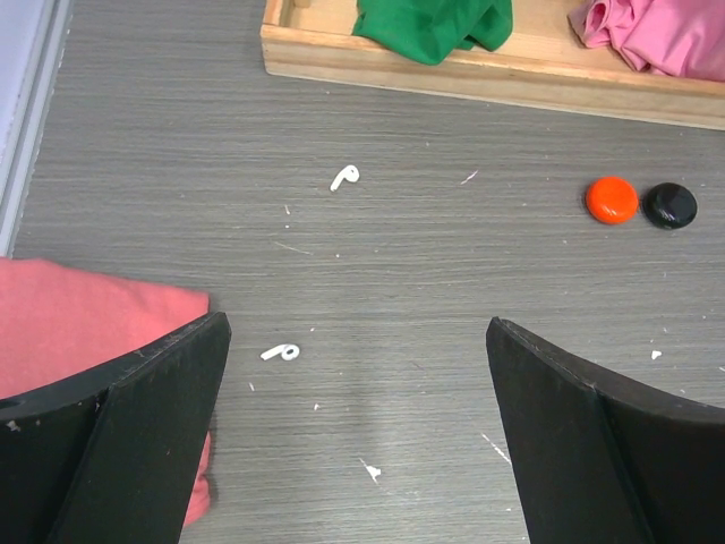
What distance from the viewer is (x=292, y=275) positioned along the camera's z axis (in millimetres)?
404

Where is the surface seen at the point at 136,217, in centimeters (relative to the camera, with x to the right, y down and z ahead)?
(-21.1, -5.3, 41.1)

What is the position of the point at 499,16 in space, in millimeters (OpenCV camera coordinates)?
(152, -287, 491)

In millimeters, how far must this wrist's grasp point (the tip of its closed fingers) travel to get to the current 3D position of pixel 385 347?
245

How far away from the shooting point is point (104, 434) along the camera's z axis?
0.254 feet

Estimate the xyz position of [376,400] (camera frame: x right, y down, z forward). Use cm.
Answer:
(1.2, 10.7, 37.4)

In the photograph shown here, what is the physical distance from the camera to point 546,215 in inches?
17.41

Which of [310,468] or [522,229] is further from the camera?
[522,229]

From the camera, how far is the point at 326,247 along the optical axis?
16.32 inches

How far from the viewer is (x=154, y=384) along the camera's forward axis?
0.314ft

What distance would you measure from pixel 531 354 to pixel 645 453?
44 mm

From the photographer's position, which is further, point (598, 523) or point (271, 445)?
point (271, 445)

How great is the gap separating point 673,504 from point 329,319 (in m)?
0.338

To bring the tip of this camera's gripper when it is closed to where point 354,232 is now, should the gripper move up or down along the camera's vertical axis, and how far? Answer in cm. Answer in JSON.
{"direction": "up", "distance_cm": 5.6}

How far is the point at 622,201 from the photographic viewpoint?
1.413 ft

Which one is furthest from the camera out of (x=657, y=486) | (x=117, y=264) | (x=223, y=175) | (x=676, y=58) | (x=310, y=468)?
(x=676, y=58)

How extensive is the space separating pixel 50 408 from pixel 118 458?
19 millimetres

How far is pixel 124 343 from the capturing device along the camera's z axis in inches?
13.61

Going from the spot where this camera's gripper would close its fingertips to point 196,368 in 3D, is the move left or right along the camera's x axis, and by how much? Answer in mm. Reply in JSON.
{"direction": "left", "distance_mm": 43}

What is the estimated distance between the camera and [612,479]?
2.98 inches

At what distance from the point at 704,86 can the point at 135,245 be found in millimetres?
578

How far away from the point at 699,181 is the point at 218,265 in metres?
0.504

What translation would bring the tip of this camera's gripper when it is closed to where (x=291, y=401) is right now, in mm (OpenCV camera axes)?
(-57, 90, 220)

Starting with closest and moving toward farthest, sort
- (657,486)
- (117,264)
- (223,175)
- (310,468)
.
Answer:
(657,486), (310,468), (117,264), (223,175)

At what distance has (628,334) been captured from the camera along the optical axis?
408mm

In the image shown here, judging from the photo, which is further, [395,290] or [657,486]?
[395,290]

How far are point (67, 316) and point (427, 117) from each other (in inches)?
15.02
